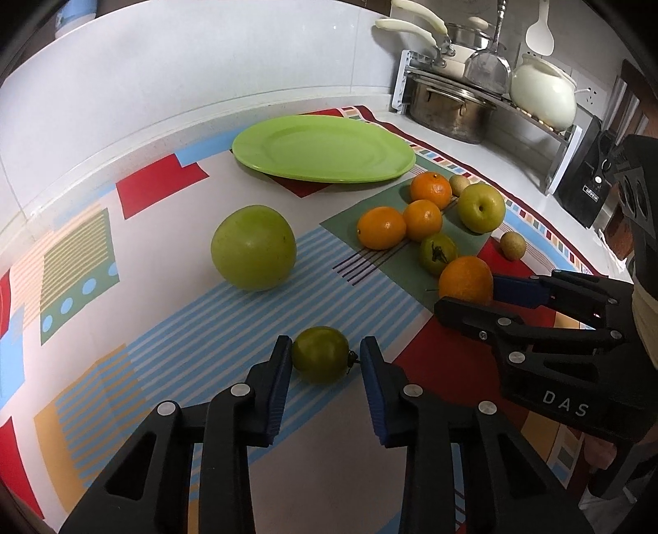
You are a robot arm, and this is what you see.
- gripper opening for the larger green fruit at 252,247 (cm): 5
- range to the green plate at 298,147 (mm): 283
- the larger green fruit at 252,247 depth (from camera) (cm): 12
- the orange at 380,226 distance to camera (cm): 17
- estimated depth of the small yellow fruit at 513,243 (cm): 18
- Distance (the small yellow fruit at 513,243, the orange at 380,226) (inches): 5
